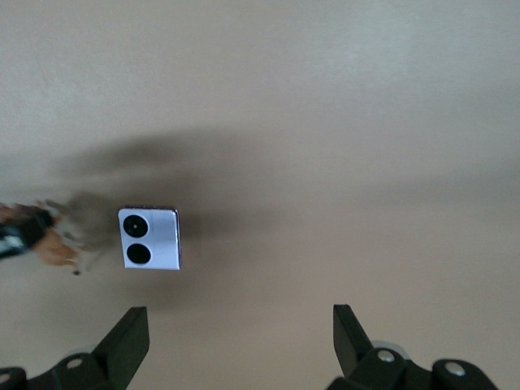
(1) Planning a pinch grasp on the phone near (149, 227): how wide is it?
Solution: Around 7.6 centimetres across.
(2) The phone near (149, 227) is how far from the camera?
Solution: It's about 39.9 centimetres away.
